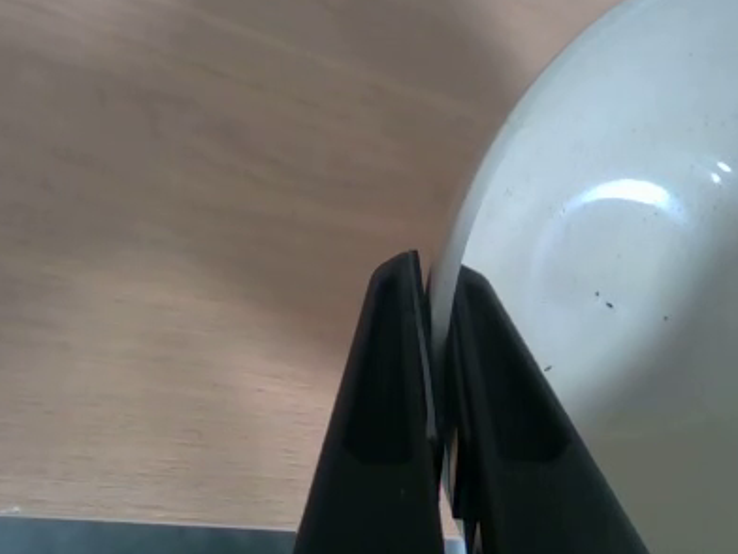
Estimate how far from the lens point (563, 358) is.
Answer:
0.160 m
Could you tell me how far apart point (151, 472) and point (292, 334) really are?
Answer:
0.050 m
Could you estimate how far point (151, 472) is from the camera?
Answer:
0.146 m
